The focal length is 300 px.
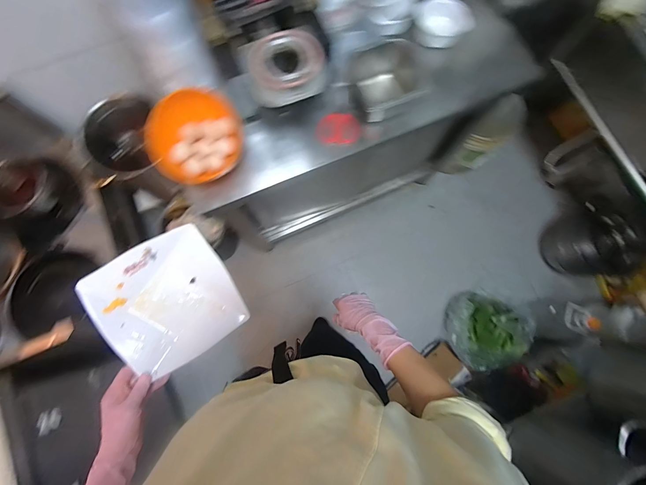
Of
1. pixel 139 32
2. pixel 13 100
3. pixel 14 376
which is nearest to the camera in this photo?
pixel 139 32

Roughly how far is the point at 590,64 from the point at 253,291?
5.812 feet

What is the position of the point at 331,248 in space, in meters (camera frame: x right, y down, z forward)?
(0.041, 0.028, 1.506)

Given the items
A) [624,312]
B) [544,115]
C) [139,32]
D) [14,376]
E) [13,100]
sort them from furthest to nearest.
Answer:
[544,115] → [624,312] → [13,100] → [14,376] → [139,32]

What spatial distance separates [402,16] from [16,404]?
4.472ft

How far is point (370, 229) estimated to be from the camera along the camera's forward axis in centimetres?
149.1

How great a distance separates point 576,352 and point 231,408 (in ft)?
4.592

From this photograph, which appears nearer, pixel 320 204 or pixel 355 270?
pixel 320 204

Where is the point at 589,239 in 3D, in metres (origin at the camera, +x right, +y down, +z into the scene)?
(1.151, -0.014, 1.293)

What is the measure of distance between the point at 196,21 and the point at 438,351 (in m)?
1.417

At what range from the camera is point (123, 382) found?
0.471 metres

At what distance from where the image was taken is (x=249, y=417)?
1.028 ft

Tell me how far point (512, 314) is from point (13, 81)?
1.999 meters

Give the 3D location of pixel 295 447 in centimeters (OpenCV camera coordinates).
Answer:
(-2.4, 18.0, 26.3)

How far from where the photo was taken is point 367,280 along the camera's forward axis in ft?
4.792

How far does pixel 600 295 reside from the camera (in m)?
1.329

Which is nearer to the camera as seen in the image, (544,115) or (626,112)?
(626,112)

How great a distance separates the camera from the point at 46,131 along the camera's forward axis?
3.480 ft

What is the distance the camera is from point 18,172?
40.64 inches

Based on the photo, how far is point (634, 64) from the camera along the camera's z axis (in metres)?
1.133

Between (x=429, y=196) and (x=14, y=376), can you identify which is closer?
(x=14, y=376)

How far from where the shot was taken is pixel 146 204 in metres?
1.308

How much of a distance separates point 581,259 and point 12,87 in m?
2.232
